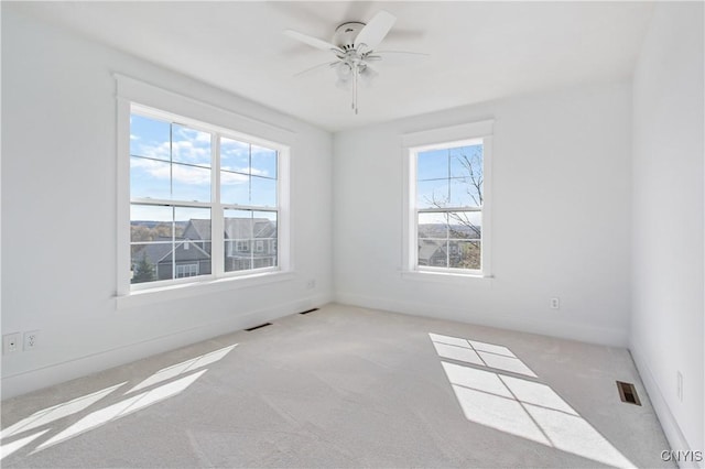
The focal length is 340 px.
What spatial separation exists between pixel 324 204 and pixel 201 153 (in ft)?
6.23

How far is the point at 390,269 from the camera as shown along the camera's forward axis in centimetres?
460

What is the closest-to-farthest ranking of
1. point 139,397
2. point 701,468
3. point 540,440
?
point 701,468, point 540,440, point 139,397

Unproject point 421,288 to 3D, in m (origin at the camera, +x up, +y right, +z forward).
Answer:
(-0.69, 0.87, 4.33)

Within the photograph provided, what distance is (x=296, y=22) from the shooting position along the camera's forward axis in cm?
235

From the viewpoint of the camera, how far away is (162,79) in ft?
9.87

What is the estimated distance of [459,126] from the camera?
157 inches

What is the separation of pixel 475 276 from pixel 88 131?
3.88 metres

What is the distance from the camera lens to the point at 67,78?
247 centimetres

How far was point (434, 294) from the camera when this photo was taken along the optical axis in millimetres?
4223

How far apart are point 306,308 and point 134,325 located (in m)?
2.13

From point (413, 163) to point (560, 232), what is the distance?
188cm

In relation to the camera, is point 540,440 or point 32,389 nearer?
point 540,440

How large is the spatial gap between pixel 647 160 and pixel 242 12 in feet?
9.99

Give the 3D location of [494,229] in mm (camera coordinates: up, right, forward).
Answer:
(55, 1583, 3824)

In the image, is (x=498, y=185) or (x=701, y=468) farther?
(x=498, y=185)

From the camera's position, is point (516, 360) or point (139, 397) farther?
point (516, 360)

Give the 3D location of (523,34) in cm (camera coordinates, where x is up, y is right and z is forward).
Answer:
(145, 124, 248)

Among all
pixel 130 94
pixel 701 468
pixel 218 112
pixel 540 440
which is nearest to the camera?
pixel 701 468

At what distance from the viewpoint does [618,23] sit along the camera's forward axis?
2.33 m

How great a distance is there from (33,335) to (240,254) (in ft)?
6.16

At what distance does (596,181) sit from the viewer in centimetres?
329

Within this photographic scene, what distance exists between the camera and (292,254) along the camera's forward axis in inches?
174
